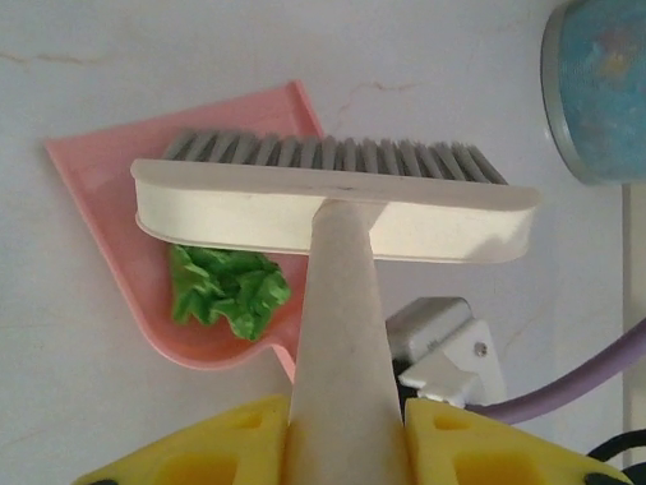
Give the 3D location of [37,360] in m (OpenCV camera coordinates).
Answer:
(-0.122, 0.050, 0.218)

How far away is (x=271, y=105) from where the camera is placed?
0.298m

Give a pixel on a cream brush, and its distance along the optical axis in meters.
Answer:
[330, 206], 0.174 meters

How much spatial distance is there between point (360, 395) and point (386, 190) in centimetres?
10.3

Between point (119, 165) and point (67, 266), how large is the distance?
0.172 feet

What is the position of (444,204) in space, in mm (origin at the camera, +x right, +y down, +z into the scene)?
(43, -13, 177)

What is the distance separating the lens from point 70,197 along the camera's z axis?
228 mm

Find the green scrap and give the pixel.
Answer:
(226, 291)

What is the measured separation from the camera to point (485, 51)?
0.445 metres

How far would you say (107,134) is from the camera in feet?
0.785

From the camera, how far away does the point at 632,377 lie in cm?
65.4

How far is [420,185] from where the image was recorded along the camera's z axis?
0.609 ft

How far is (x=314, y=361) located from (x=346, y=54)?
280 millimetres

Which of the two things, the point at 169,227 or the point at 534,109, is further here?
the point at 534,109

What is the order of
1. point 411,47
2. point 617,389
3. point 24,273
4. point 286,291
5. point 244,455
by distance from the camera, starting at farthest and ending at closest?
point 617,389 → point 411,47 → point 286,291 → point 24,273 → point 244,455

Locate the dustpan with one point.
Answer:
(100,180)

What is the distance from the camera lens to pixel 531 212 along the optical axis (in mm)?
184

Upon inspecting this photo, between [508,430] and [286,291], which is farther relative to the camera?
[286,291]

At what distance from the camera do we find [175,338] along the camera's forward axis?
10.03 inches

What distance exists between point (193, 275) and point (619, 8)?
0.470m
